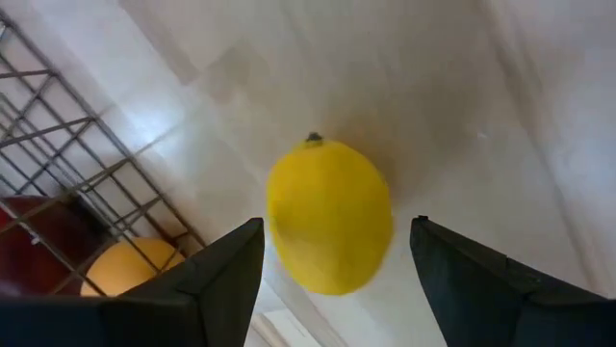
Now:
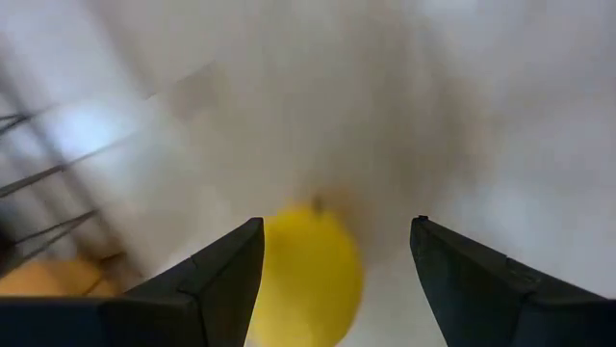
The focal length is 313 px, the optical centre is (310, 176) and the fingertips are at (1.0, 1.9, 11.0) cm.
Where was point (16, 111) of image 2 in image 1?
[85, 114]
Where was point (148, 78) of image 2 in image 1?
[185, 65]
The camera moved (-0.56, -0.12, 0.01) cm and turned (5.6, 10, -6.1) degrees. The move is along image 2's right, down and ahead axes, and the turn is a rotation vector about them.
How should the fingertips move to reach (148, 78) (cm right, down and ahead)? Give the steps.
Same point in image 1: (185, 65)
Lens distortion: small
With the camera's turn undone = (185, 65) rotated by (-5.6, -10, 6.1) degrees = (134, 74)
Shift in x = 134 - 148 = -14 px
Pixels from centre = 134 - 310 = -176 px
Depth = (focal length * move right - pixels from centre * move ahead) / shift = (313 * (-0.56) - (-176) * 0.01) / (-14) = (-175.28 - (-1.76)) / (-14) = -173.52 / (-14) = 12.4 cm
Right of the camera = (x - centre x) * depth / focal length = (148 - 310) * 12.4 / 313 = -6.4 cm
Down from the camera = (y - centre y) * depth / focal length = (78 - 176) * 12.4 / 313 = -3.9 cm
Offset = (right, down, depth) - fingertips = (-6.4, -3.9, 12.4) - (1.0, 1.9, 11.0) = (-7.4, -5.8, 1.4) cm
Would closing now pinch that exact spot? no
